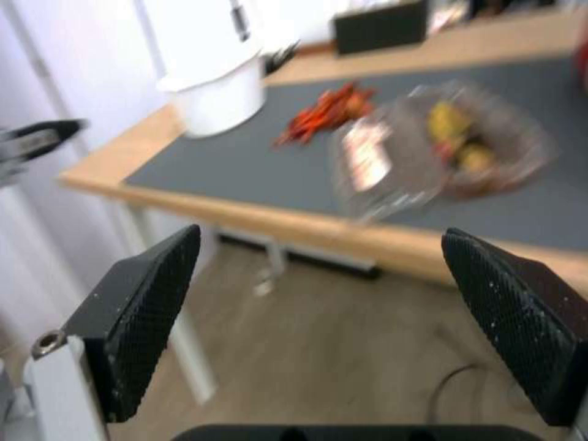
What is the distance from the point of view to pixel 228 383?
1.179 meters

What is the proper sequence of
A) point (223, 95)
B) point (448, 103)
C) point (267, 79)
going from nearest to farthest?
point (448, 103) < point (223, 95) < point (267, 79)

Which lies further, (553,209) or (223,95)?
(223,95)

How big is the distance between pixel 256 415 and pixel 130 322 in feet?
3.656

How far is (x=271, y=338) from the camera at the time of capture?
1266 mm

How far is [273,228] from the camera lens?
37.4cm

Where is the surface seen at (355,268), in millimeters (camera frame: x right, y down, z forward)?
(278, 162, 1371)

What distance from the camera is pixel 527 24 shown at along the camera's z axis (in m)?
0.636

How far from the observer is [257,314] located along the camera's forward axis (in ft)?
4.505

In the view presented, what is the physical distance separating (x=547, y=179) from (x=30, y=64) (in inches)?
53.69

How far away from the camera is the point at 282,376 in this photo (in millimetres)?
1142

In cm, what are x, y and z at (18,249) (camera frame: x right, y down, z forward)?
(-92.9, 7.0, 99.6)

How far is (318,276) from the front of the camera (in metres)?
1.423

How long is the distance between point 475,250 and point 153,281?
10.3 cm

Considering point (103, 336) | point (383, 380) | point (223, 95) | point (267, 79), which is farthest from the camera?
point (383, 380)

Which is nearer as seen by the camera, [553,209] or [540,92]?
[553,209]

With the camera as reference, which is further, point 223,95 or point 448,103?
point 223,95

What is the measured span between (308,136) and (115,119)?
1.044 meters

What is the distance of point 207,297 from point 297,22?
1.083 metres

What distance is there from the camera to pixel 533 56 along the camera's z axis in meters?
0.516

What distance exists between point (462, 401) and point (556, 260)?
2.812 feet

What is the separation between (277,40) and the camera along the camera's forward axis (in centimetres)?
99.7

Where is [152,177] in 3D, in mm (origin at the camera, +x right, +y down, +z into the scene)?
(-265, -62, 555)
